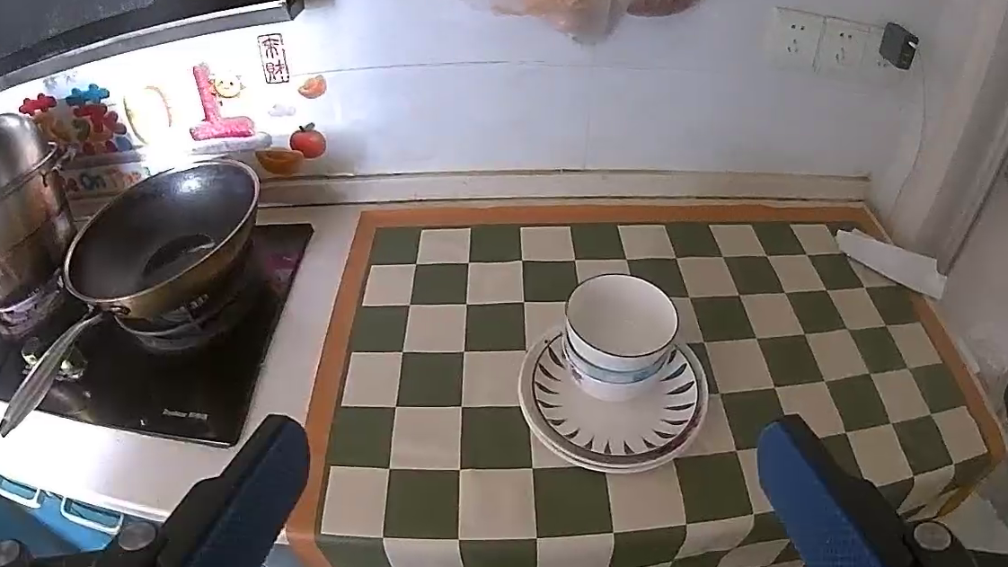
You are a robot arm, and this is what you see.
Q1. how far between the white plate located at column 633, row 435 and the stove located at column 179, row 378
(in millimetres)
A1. 553

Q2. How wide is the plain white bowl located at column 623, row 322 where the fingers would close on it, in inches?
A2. 4.3

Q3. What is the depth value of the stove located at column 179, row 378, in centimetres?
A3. 58.3

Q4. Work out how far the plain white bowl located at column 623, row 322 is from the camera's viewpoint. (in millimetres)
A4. 538

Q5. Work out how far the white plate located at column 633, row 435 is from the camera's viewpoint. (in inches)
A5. 21.3

